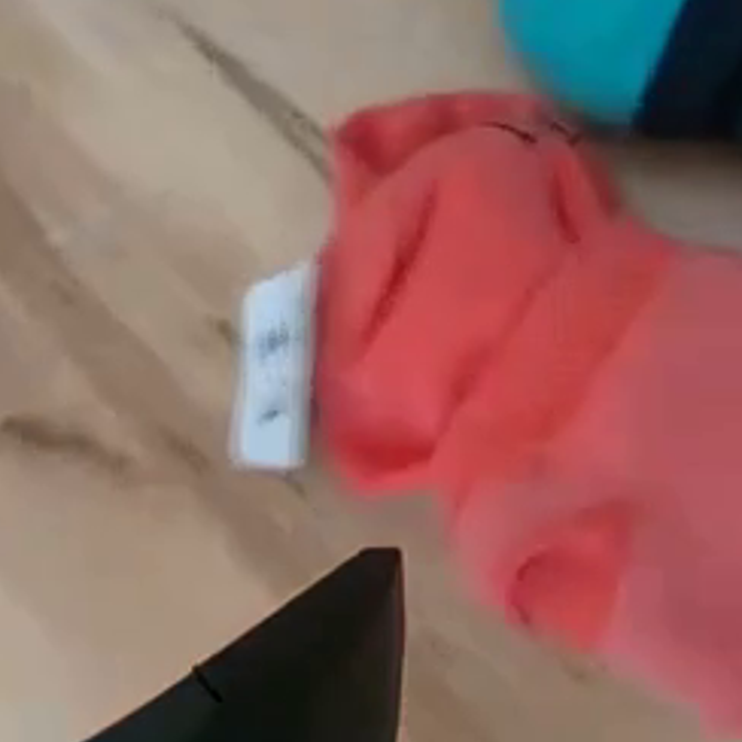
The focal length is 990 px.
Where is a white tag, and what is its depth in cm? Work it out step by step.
Position in the image: (269, 366)
Edges: (268, 470), (278, 273)
Span in pixels = sqrt((278 - 268)^2 + (470 - 273)^2) = 197 px
True span: about 3.6 cm
Depth = focal length * true span / span in pixels = 990 * 3.6 / 197 = 18.1 cm
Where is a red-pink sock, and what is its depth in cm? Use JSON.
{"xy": [582, 405], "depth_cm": 14.1}
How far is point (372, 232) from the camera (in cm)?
15.5
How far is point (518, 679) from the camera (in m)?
0.183
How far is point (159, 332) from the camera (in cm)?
19.8
